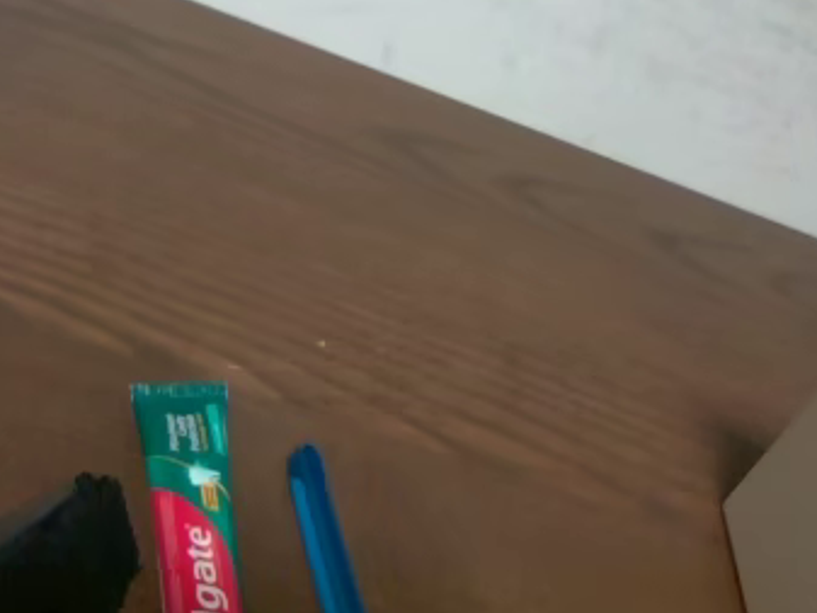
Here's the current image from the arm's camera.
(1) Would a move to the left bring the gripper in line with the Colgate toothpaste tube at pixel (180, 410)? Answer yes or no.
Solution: Yes
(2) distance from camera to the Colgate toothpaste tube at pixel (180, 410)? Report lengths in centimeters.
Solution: 28
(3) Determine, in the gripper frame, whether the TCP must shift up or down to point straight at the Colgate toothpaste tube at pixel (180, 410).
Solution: down
